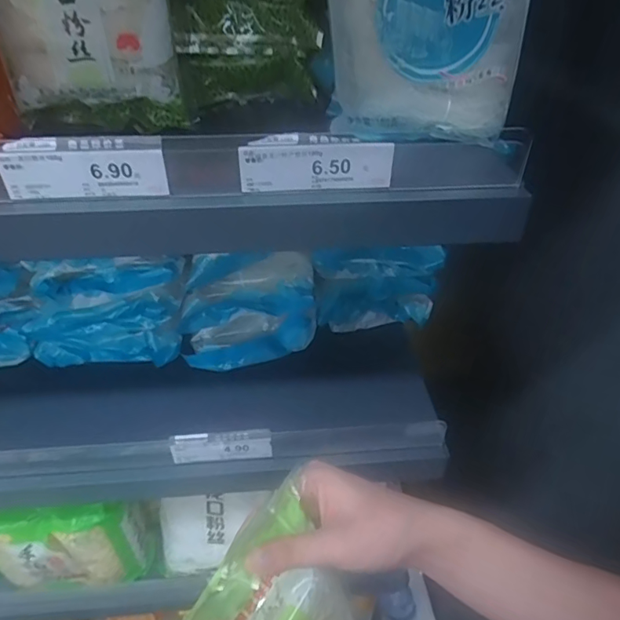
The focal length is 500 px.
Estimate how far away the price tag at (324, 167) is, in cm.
32.3
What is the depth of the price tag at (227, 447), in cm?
51.8
